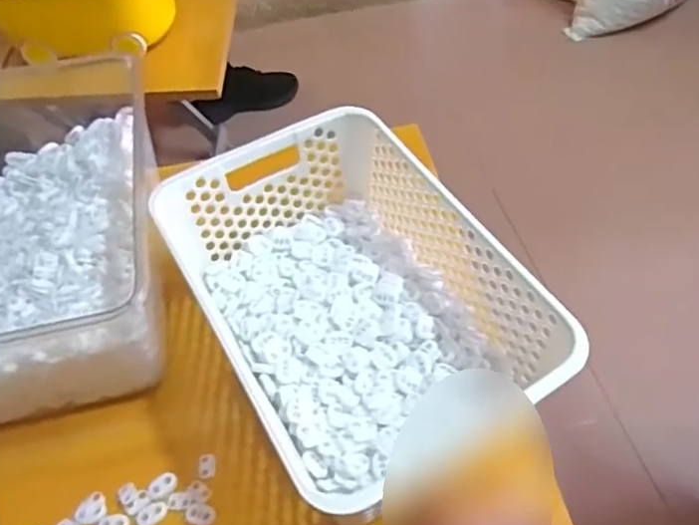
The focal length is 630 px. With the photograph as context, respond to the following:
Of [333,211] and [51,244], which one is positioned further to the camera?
[333,211]

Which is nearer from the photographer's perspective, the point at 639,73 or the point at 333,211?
the point at 333,211

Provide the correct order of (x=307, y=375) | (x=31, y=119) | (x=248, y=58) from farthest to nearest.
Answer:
1. (x=248, y=58)
2. (x=31, y=119)
3. (x=307, y=375)

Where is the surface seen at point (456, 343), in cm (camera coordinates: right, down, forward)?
(8.7, 6.5, 50.7)

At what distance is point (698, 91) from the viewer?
65.43 inches

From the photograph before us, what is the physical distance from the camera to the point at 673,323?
130.6 centimetres

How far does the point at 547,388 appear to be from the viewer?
1.254 feet

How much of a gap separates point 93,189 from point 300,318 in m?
0.225

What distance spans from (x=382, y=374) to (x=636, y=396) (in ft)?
3.423

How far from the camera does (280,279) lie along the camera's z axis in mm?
562

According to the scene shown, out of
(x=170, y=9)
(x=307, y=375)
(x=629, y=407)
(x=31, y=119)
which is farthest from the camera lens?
(x=629, y=407)

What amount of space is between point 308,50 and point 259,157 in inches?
45.87

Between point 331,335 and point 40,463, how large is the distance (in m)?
0.243

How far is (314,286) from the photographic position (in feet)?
1.774

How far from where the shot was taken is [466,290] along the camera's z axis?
513 millimetres

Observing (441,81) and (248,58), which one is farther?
(441,81)

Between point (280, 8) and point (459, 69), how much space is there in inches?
20.57

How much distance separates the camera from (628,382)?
53.08 inches

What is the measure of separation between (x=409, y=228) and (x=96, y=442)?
0.311 metres

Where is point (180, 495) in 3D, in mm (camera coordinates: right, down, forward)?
(-125, 173, 470)

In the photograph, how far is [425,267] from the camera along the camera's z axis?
0.543 m

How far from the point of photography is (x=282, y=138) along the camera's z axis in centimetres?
54.7

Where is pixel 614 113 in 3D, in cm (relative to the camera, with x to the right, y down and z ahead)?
(70.4, -39.6, 165.5)
